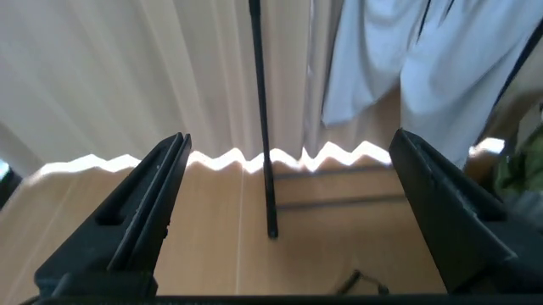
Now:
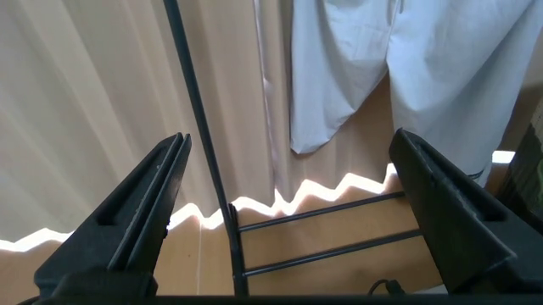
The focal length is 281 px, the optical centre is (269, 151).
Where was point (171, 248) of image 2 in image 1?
[218, 185]
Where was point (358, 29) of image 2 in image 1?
[385, 45]
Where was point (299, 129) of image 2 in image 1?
[330, 107]
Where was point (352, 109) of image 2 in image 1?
[373, 100]
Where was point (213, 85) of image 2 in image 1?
[268, 67]
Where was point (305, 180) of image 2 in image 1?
[328, 142]
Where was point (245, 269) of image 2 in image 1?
[276, 208]
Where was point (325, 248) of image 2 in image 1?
[336, 199]
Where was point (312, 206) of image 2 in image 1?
[331, 166]
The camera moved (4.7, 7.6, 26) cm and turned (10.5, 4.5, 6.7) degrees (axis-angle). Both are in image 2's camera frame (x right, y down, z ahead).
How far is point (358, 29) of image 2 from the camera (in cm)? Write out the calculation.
In image 1: (385, 45)
Lens distortion: small
With the camera's turn undone = (385, 45) rotated by (-10.5, -4.5, -6.7) degrees = (346, 92)
Parallax in y = 92 - 29 = 63 px
Pixels from centre = 92 - 151 = -59 px
Depth = (focal length × move down - pixels from centre × move ahead) / parallax = (281 × 7.6 - (-59) × 26) / 63 = (2135.6 - (-1534)) / 63 = 3669.6 / 63 = 58.2 cm
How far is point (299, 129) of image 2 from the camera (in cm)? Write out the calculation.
In image 1: (330, 107)
Lens distortion: small
With the camera's turn undone = (330, 107) rotated by (-10.5, -4.5, -6.7) degrees = (304, 154)
Parallax in y = 154 - 129 = 25 px
Pixels from centre = 154 - 151 = 3 px
Depth = (focal length × move down - pixels from centre × move ahead) / parallax = (281 × 7.6 - 3 × 26) / 25 = (2135.6 - 78) / 25 = 2057.6 / 25 = 82.3 cm
